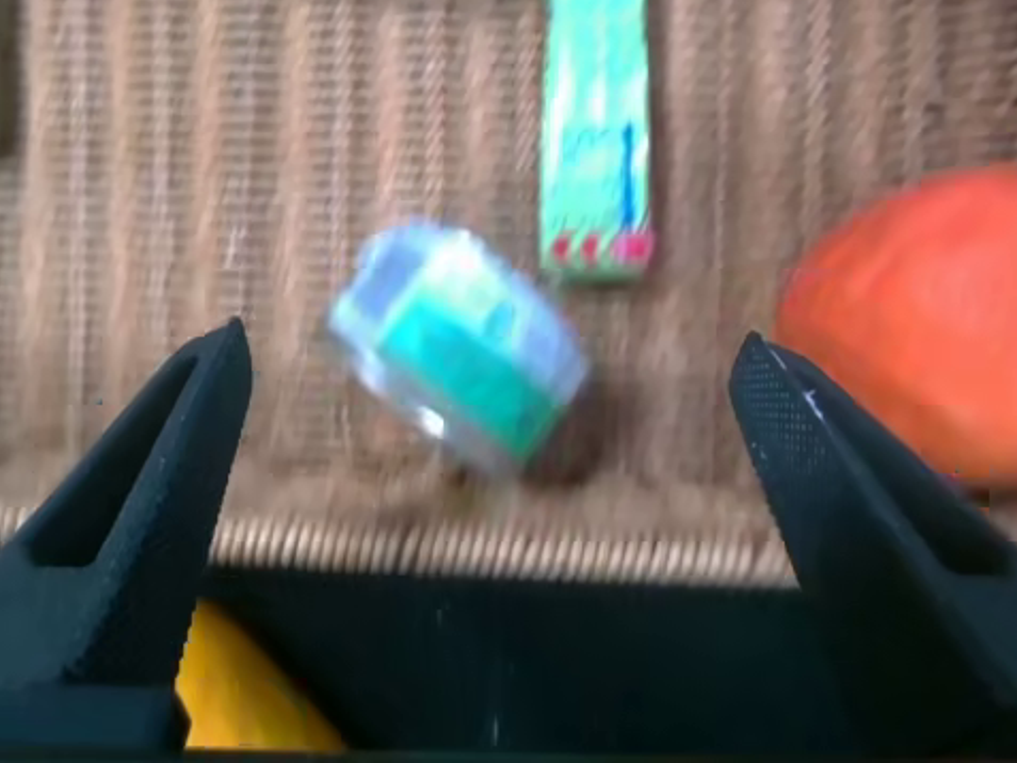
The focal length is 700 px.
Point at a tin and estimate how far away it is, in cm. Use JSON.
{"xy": [459, 346], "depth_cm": 15.1}
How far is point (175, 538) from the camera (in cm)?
9.4
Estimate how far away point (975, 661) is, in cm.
6.9
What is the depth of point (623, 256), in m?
0.190
